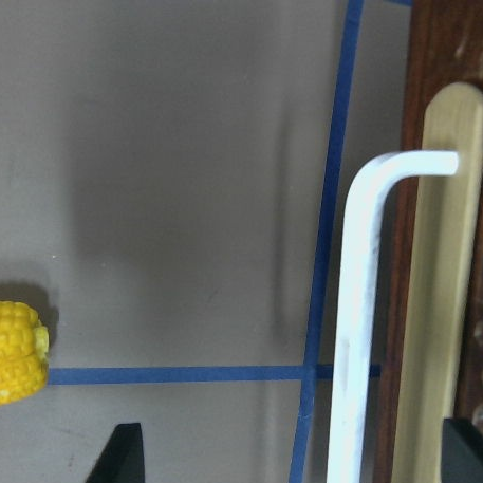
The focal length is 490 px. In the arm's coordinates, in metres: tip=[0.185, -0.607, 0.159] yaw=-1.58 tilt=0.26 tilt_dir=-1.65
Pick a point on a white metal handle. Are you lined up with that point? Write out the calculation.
White metal handle: at (370, 187)
Going straight down, the gripper lands at: (208, 315)
Error right in the image: about 0.028 m
Error up in the image: about 0.078 m
Image right, in the arm's axes = (cos(yaw), sin(yaw)) = (cos(-1.58), sin(-1.58)) = (-0.009, -1.000)
Image up, in the arm's axes = (-sin(yaw), cos(yaw)) = (1.000, -0.009)
Move = error right * image right + error up * image up = 0.028 * (-0.009, -1.000) + 0.078 * (1.000, -0.009) = (0.078, -0.029) m
New position = tip + move = (0.185, -0.607) + (0.078, -0.029) = (0.263, -0.636) m
Length of the move = sqrt(0.078^2 + (-0.029)^2) = 0.083 m
Lined up (within 0.02 m)? 0.083 >= 0.02, so no
